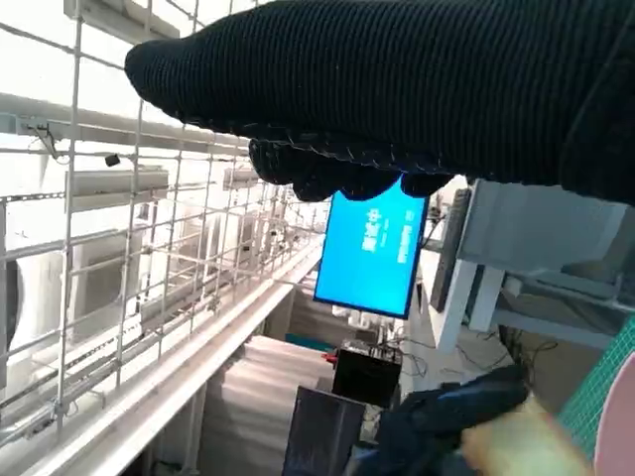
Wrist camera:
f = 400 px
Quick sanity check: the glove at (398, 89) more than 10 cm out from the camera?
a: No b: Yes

a

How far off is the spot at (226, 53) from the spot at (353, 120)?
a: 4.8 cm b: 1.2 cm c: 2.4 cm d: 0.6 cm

c

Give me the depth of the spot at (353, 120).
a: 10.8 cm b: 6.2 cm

b

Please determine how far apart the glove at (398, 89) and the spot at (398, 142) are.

0.8 cm

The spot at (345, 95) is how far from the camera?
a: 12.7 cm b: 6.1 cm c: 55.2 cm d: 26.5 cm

b

